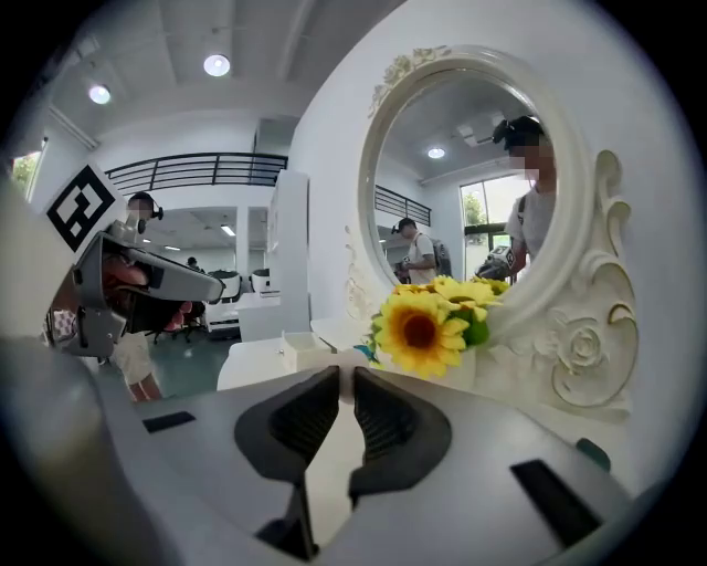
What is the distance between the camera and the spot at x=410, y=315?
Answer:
182mm
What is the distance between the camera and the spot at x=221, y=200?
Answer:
2388mm
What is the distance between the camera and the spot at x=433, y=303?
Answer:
157mm
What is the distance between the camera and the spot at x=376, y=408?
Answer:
80mm
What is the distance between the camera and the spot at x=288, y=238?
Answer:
1286mm
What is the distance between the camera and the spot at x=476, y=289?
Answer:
178mm
